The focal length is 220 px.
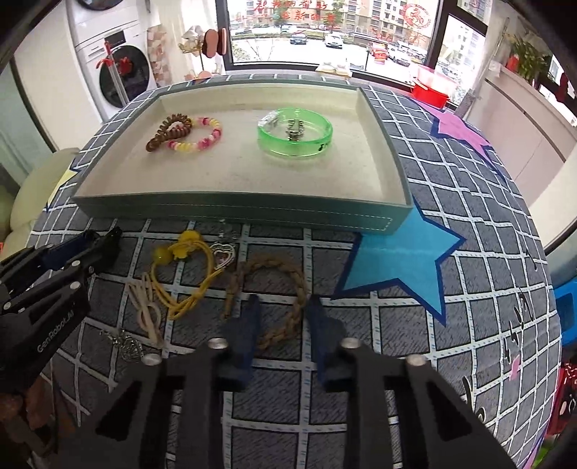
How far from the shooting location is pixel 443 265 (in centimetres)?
14.1

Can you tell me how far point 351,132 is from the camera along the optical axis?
218 millimetres

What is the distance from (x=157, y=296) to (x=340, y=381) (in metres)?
0.125

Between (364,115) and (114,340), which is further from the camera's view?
(364,115)

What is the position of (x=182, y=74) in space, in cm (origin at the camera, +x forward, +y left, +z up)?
(127.1, 81.8, 140.9)

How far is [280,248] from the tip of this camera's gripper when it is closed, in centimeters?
4.1

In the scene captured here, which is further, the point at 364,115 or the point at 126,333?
the point at 364,115

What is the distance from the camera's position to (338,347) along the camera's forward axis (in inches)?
3.02

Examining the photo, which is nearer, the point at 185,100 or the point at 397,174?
the point at 397,174

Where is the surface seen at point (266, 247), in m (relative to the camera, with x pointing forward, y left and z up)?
(0.149, 0.011, -0.001)

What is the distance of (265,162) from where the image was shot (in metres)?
0.186

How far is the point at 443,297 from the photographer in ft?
0.423

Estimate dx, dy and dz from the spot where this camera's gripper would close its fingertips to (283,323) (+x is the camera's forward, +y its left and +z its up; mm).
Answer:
(-5, 1, -9)

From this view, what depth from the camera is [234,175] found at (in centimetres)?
17.8

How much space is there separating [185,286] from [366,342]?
12.0 cm

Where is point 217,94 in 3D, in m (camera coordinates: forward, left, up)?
(0.240, 0.088, 0.206)

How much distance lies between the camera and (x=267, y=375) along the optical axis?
0.110m

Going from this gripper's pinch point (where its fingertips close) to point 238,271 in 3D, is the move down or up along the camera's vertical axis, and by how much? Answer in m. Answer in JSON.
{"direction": "up", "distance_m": 0.020}

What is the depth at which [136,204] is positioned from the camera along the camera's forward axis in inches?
5.48

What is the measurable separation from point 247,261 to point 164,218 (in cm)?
8.0

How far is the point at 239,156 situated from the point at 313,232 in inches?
4.04

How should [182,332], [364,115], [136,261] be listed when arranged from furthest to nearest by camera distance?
[364,115] > [136,261] > [182,332]

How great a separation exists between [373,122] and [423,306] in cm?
18.5

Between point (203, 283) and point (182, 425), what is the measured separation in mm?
89

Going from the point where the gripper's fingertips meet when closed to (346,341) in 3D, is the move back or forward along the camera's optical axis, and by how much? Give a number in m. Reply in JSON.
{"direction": "back", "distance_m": 0.051}

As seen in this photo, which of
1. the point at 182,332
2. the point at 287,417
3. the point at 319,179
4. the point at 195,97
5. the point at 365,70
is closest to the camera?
the point at 287,417

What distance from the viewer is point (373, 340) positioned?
119 millimetres
